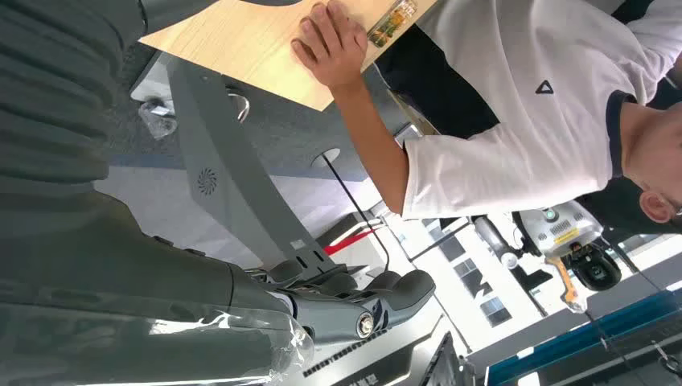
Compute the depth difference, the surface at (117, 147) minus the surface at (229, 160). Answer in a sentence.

Seen from the camera, the surface at (117, 147) lies further off than the surface at (229, 160) by about 0.40m.

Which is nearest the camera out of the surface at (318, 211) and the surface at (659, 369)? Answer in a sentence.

Checking the surface at (318, 211) against the surface at (659, 369), the one with less depth is the surface at (659, 369).

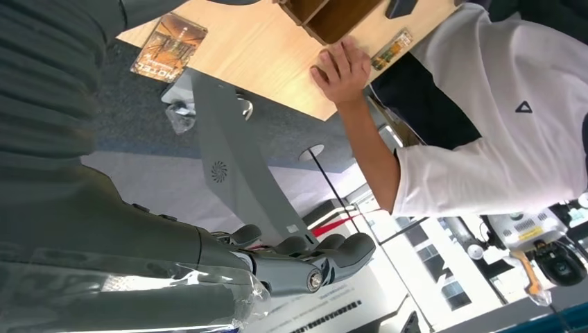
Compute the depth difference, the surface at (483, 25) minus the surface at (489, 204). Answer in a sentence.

Seen from the camera, the surface at (483, 25) lies further off than the surface at (489, 204) by about 0.14m.

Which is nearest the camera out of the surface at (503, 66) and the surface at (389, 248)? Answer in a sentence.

Checking the surface at (503, 66) against the surface at (389, 248), the one with less depth is the surface at (503, 66).

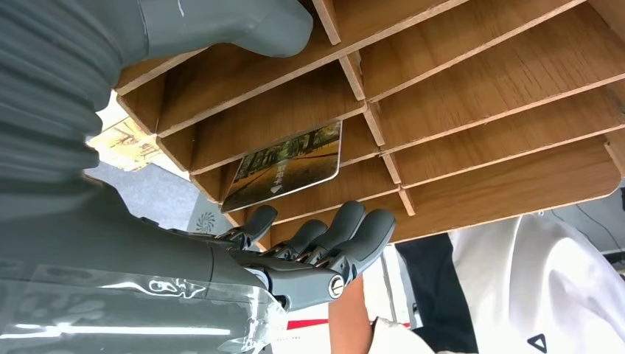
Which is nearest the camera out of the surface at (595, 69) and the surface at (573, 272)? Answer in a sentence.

Checking the surface at (595, 69) against the surface at (573, 272), the one with less depth is the surface at (595, 69).

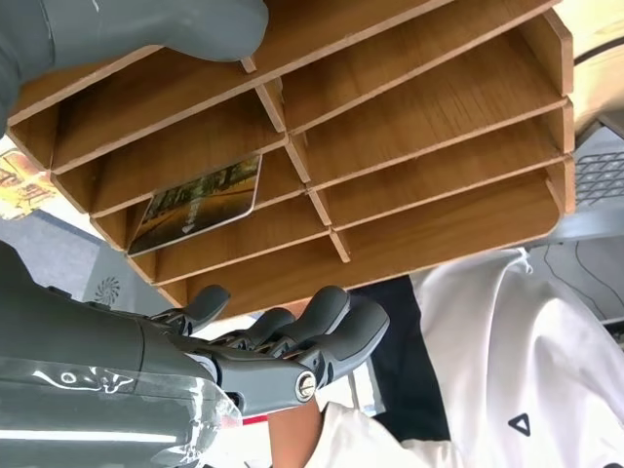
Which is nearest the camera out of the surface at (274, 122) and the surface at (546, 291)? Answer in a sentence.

Checking the surface at (274, 122) against the surface at (546, 291), the one with less depth is the surface at (274, 122).

